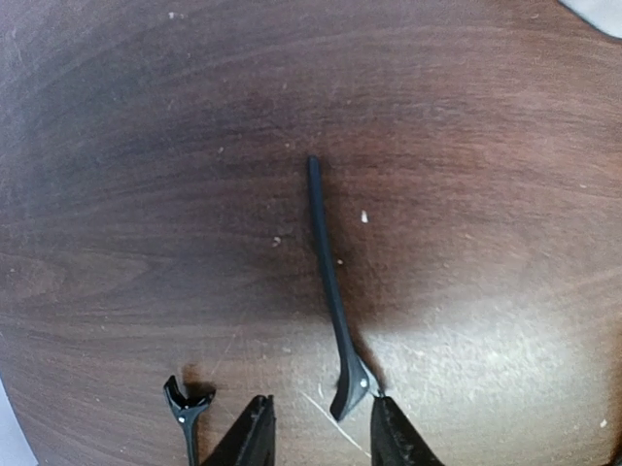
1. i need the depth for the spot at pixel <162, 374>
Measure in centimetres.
16.2 cm
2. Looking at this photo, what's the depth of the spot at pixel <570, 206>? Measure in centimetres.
12.0 cm
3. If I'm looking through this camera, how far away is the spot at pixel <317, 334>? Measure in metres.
0.144 m
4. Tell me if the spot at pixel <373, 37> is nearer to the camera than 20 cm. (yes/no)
yes
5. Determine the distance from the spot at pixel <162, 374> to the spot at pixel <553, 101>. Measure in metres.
0.247 m
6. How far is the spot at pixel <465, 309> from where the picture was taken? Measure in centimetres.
13.3 cm
